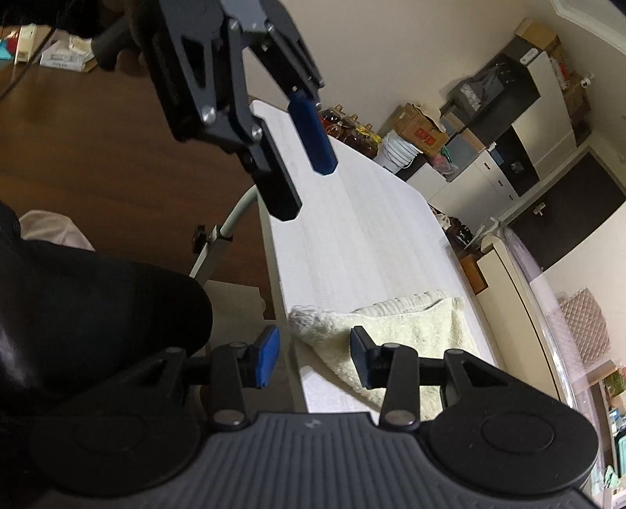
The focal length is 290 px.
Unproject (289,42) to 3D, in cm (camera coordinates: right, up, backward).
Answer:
(-1.8, 14.6, -14.9)

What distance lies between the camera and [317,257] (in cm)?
24.0

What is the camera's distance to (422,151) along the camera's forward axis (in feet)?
6.918

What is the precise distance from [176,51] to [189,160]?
1276mm

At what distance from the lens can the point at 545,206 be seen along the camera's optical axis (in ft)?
8.473

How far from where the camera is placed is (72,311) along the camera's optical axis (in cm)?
19.6

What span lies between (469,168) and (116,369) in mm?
2753

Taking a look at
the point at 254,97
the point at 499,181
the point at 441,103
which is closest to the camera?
the point at 254,97

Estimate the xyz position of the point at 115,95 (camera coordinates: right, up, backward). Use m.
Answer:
(-1.071, 0.898, -1.061)

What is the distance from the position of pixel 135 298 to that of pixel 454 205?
115.95 inches

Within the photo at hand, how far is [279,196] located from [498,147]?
307.6 cm

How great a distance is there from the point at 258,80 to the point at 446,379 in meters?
2.053

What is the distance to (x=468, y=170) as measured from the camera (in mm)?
2293

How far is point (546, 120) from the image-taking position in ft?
6.051

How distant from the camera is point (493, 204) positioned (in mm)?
2761

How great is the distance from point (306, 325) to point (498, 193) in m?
3.237

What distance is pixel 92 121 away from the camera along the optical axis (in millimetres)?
901

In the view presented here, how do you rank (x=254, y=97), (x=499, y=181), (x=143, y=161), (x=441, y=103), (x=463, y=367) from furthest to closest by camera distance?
(x=499, y=181), (x=441, y=103), (x=254, y=97), (x=143, y=161), (x=463, y=367)

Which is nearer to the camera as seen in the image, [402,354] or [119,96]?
[402,354]

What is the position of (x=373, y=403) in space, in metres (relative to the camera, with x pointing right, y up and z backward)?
(0.039, -0.097, -0.183)

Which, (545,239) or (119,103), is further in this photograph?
(545,239)

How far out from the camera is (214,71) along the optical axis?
10.4 cm

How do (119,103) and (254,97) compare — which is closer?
(119,103)
